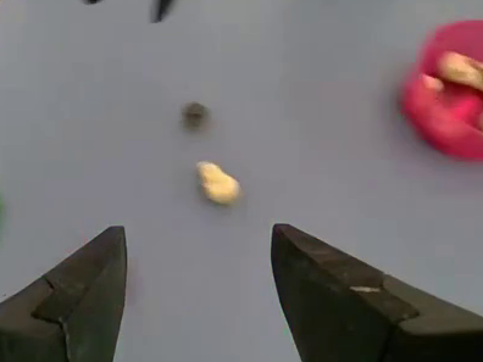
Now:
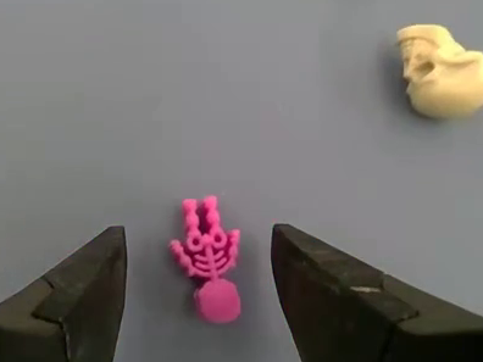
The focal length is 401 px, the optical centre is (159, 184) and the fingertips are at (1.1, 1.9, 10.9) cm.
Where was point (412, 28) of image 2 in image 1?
[199, 164]
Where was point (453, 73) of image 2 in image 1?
[215, 184]
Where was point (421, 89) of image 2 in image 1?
[206, 191]
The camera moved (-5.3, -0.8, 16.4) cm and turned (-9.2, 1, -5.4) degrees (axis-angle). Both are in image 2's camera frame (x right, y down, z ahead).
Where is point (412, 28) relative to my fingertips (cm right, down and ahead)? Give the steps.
Same point in image 1: (199, 164)
Lens distortion: small
Corrected for the turn = (199, 164) rotated by (9.2, -1, 5.4) degrees = (197, 102)
Disparity in x = 197 - 412 = -215 px
Pixels from centre = 197 - 159 = 38 px
Depth = (focal length × move right - pixels from centre × move ahead) / disparity = (401 × (-5.3) - 38 × 16.4) / (-215) = (-2125.3 - 623.2) / (-215) = -2748.5 / (-215) = 12.8 cm
Right of the camera = (x - centre x) × depth / focal length = (412 - 159) × 12.8 / 401 = 8.1 cm
Down from the camera = (y - centre y) × depth / focal length = (28 - 184) × 12.8 / 401 = -5.0 cm
From the fingertips = (right, down, depth) - fingertips = (8.1, -5.0, 12.8) - (1.1, 1.9, 10.9) = (7.0, -6.9, 1.9) cm
Between the fingers? no
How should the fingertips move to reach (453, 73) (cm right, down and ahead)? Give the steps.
Same point in image 1: (215, 184)
Lens distortion: small
Corrected for the turn = (215, 184) rotated by (9.2, -1, 5.4) degrees = (211, 124)
Disparity in x = 211 - 453 = -242 px
Pixels from centre = 211 - 159 = 52 px
Depth = (focal length × move right - pixels from centre × move ahead) / disparity = (401 × (-5.3) - 52 × 16.4) / (-242) = (-2125.3 - 852.8) / (-242) = -2978.1 / (-242) = 12.3 cm
Right of the camera = (x - centre x) × depth / focal length = (453 - 159) × 12.3 / 401 = 9.0 cm
Down from the camera = (y - centre y) × depth / focal length = (73 - 184) × 12.3 / 401 = -3.4 cm
From the fingertips = (right, down, depth) - fingertips = (9.0, -3.4, 12.3) - (1.1, 1.9, 10.9) = (7.9, -5.3, 1.4) cm
Between the fingers? no
